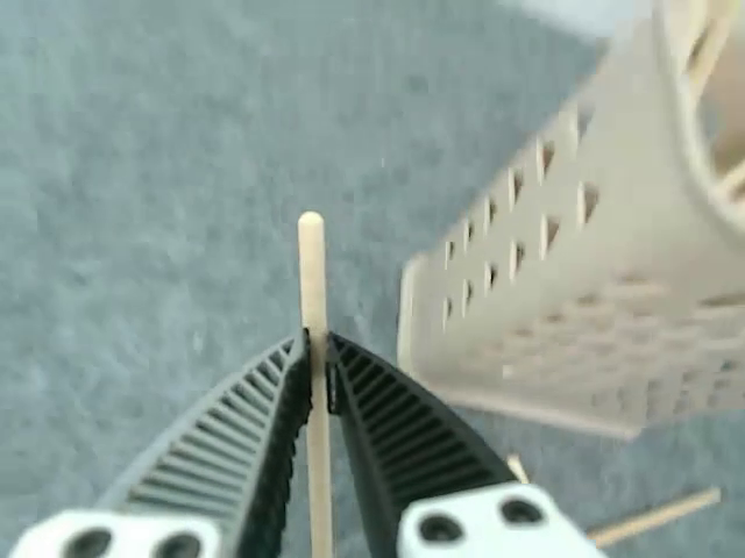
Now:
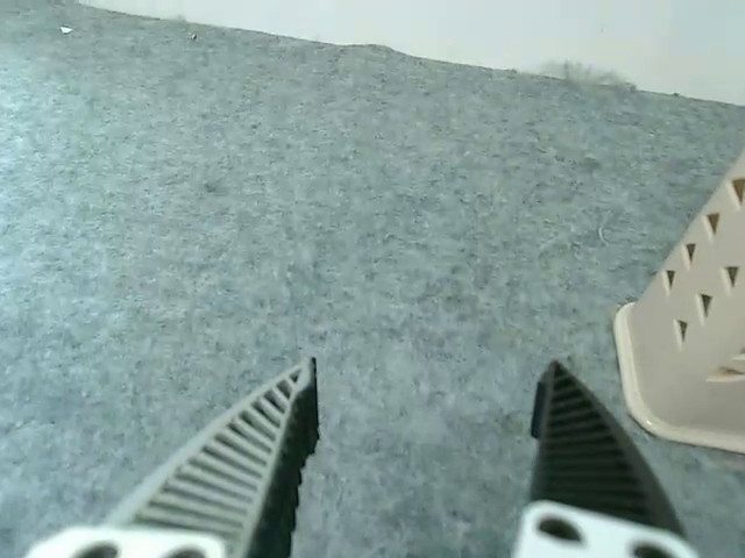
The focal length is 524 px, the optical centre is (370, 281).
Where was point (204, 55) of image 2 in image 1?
out of view
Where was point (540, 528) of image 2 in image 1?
on the gripper
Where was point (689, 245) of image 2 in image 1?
[470, 226]
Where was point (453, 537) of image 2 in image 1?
hidden
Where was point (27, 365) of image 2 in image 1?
out of view
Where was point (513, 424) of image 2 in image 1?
hidden
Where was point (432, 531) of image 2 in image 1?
hidden
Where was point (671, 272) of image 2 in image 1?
[453, 244]
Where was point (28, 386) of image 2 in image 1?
out of view
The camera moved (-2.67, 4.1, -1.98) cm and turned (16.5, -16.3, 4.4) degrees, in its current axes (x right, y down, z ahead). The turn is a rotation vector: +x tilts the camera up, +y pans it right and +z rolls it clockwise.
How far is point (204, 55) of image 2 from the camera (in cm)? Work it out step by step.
Match in image 1: out of view, so can't triangulate
Depth: about 38.7 cm
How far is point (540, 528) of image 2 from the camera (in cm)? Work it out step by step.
Match in image 1: it moves with the camera, so can't triangulate
Depth: about 7.4 cm
